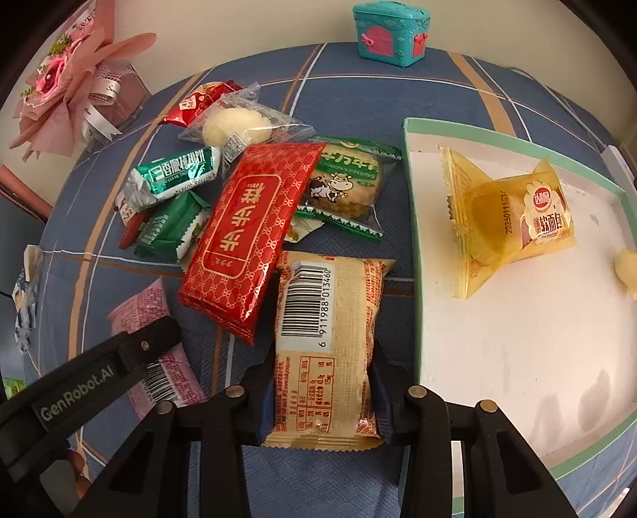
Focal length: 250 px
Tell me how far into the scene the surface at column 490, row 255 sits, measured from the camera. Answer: About 94 mm
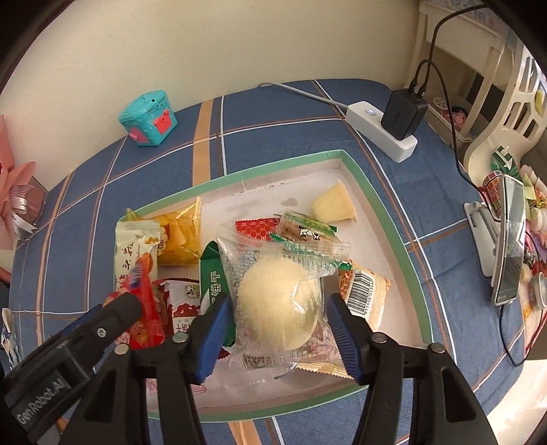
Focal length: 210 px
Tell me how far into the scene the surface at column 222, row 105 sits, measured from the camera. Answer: About 331 mm
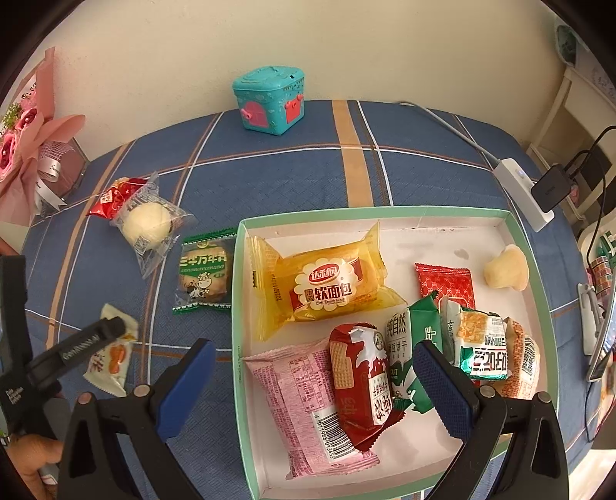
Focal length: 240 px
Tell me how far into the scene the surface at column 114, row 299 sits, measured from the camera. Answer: About 196 mm
